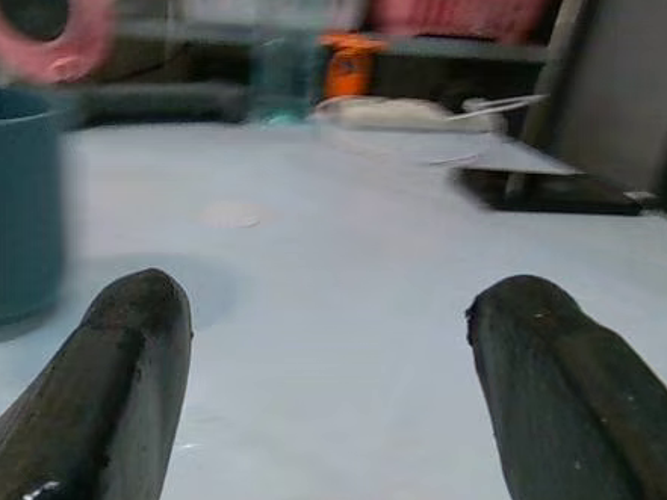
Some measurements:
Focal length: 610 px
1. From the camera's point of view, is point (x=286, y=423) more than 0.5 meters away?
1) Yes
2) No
2
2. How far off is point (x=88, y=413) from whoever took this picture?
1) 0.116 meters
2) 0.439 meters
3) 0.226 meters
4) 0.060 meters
4
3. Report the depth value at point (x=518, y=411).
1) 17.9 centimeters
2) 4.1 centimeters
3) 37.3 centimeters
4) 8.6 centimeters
4
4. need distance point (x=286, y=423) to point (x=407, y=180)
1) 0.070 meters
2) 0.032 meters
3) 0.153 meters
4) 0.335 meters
4
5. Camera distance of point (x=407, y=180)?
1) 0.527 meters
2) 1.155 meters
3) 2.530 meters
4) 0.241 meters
1
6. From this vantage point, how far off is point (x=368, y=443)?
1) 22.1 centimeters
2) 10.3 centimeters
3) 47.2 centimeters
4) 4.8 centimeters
1
